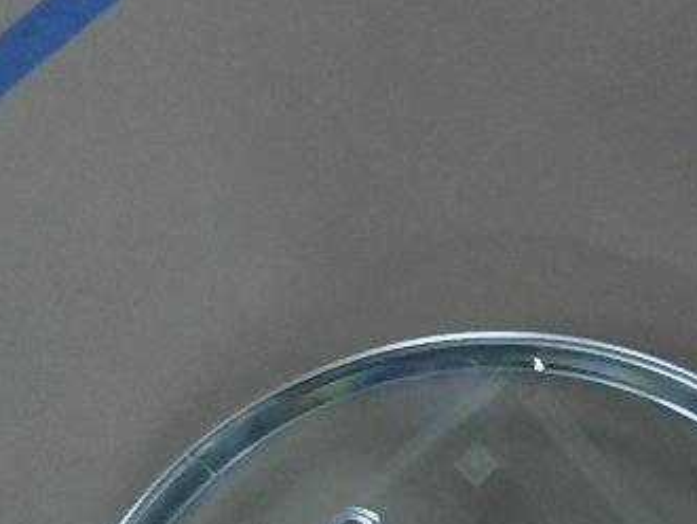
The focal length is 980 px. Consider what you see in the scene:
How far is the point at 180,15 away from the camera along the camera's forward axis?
211 mm

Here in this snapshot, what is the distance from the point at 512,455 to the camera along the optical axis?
0.648 ft

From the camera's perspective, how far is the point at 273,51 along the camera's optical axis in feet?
0.69

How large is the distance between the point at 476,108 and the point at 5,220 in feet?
0.33

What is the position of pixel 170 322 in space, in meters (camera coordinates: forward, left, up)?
(0.208, 0.037, -0.013)

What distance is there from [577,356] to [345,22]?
0.09 metres

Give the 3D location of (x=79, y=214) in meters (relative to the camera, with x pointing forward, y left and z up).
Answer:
(0.210, 0.056, 0.010)

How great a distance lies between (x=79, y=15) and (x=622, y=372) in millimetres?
135

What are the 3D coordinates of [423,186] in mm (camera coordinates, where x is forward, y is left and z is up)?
(205, -16, 16)

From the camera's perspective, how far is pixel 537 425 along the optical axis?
0.20 meters

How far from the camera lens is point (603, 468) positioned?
19.6cm

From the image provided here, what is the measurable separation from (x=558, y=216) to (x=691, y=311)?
0.112 feet

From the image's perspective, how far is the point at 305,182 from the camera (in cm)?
20.7

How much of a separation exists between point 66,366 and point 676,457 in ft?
0.42

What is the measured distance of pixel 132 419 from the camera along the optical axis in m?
0.21

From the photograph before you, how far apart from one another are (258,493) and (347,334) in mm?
37

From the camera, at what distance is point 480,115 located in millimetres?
205

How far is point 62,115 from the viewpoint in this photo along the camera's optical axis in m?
0.21
